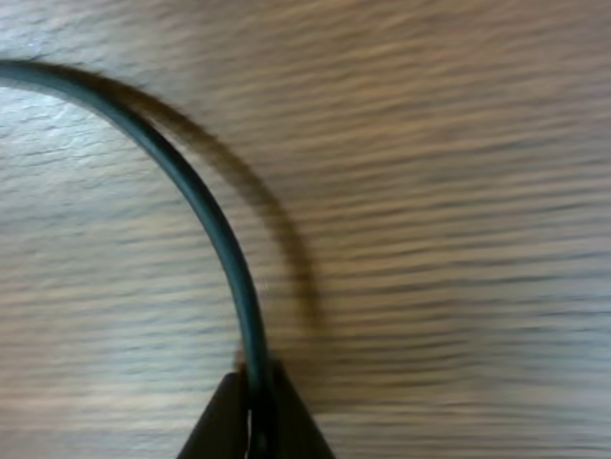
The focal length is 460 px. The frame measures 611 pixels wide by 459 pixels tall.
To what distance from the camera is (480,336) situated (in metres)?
0.087

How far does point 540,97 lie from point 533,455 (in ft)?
0.226

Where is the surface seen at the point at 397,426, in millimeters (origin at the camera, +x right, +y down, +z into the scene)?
(18, 40, 96)

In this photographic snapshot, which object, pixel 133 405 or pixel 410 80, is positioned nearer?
pixel 410 80

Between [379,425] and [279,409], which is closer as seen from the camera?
[279,409]

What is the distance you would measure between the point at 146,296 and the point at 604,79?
0.084 m

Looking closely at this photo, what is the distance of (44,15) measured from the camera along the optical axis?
7.1cm

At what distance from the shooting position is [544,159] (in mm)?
74

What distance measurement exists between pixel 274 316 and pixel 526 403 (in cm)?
5.0

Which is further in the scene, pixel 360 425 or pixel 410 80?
pixel 360 425

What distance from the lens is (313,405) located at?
9.6 centimetres

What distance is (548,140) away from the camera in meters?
0.073

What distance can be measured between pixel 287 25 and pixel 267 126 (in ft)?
0.051

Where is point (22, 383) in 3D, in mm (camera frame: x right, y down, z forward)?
(-66, 36, 102)

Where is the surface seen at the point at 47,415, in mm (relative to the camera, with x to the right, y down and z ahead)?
(-62, 44, 105)

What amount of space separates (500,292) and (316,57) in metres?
0.050

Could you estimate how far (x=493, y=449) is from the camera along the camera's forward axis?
96mm

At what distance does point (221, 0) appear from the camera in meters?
0.069

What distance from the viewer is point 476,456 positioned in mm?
97

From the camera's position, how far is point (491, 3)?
0.067m
